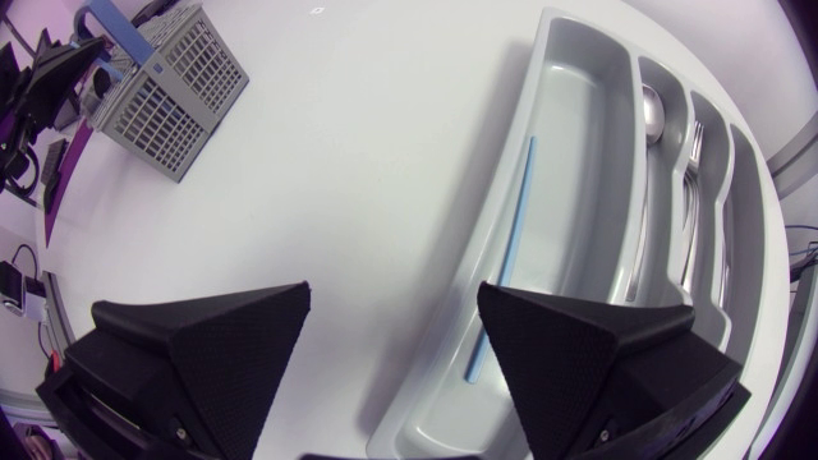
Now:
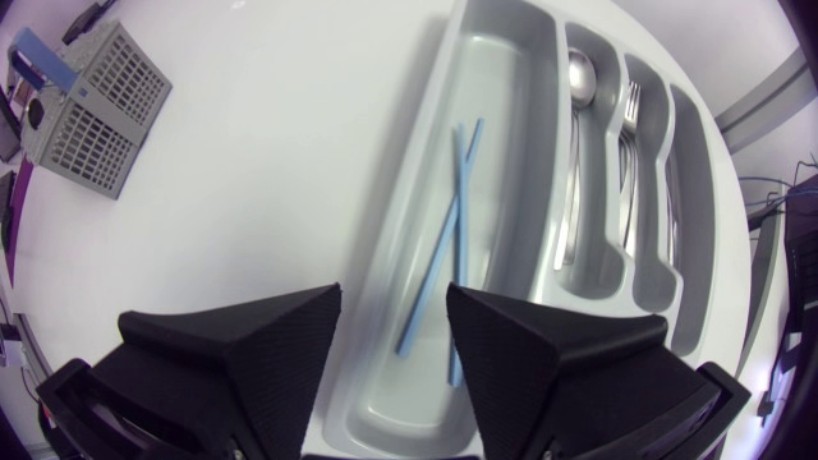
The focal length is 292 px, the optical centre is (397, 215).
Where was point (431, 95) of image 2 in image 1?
[521, 118]
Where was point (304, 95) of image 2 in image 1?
[386, 107]
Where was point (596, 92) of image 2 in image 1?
[664, 129]
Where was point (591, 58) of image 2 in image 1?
[660, 94]
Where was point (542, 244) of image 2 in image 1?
[615, 276]
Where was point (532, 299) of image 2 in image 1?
hidden
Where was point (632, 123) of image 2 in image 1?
[695, 163]
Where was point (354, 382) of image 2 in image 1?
[414, 400]
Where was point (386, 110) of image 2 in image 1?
[469, 131]
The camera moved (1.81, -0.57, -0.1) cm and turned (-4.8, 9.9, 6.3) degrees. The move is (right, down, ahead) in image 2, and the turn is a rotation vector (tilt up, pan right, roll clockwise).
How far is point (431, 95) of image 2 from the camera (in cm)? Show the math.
Same point in image 1: (521, 118)
Lens distortion: too large to triangulate
Depth by eye ≈ 15.5 cm
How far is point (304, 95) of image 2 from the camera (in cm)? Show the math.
Same point in image 1: (386, 107)
Lens distortion: too large to triangulate
Depth by eye ≈ 21.8 cm
